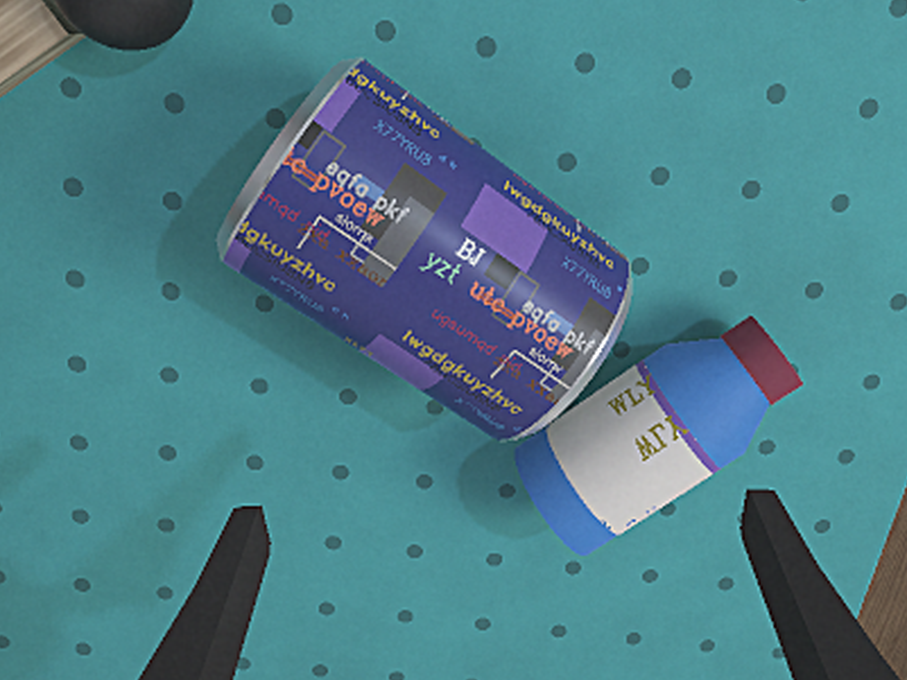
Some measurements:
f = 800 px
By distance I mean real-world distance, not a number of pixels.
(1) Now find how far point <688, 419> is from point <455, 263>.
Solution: 10.3cm.
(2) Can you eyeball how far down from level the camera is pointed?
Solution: 68 degrees.
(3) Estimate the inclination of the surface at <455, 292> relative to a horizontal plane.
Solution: 8 degrees.
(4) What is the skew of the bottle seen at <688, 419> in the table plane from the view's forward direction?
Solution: 50 degrees.
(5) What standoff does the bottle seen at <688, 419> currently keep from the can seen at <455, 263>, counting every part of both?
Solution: 2.0cm.
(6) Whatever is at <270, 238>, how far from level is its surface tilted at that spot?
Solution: 20 degrees.
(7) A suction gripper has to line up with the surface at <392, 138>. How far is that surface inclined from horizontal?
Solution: 48 degrees.
